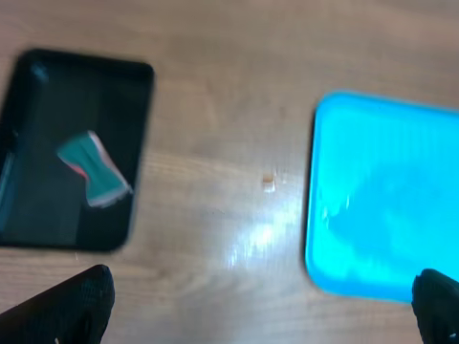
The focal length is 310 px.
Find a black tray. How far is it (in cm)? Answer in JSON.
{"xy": [76, 94], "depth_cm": 45.1}
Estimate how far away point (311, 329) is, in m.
0.423
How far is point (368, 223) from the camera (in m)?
0.468
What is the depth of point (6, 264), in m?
0.389
